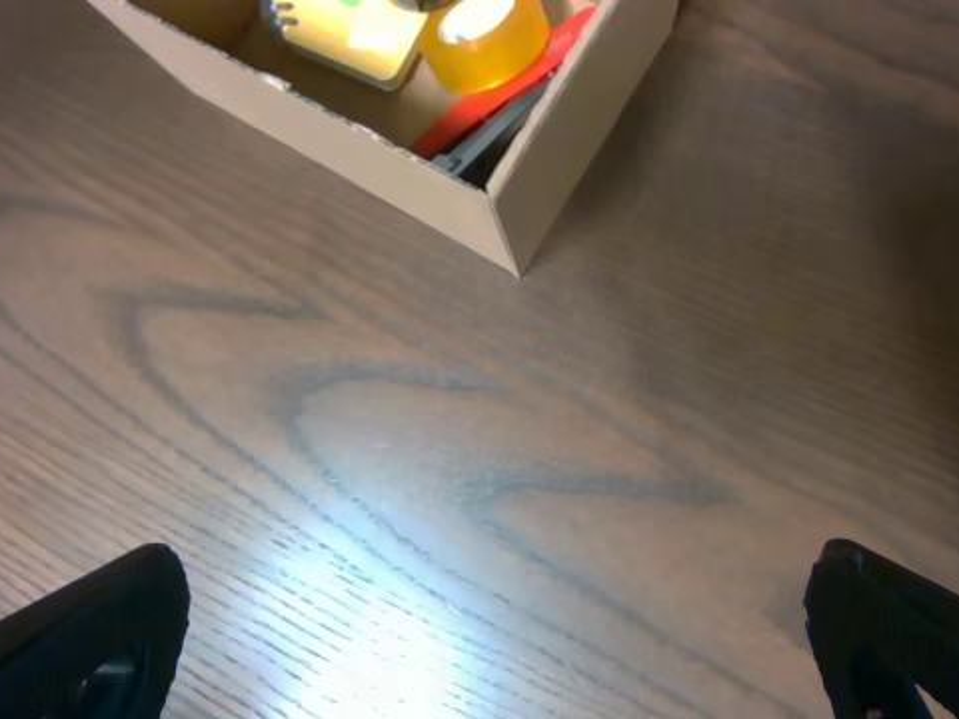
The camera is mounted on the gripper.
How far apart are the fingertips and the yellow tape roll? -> 23.0 cm
